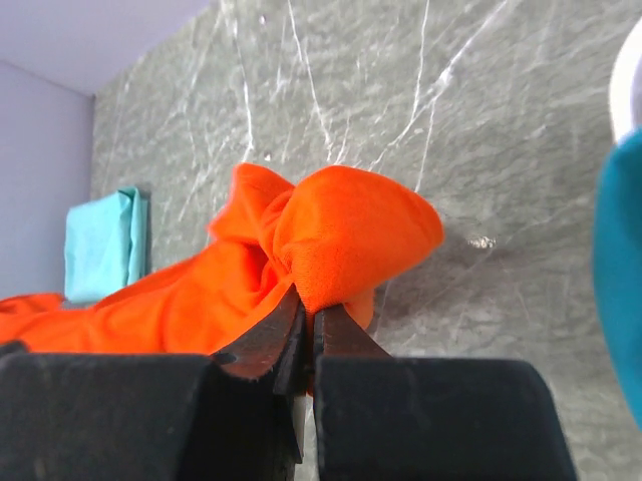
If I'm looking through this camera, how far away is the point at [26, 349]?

32.5 cm.

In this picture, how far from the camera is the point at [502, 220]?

32.9 cm.

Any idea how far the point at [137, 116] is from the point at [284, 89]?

36.4 cm.

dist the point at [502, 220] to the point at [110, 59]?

77.2 cm.

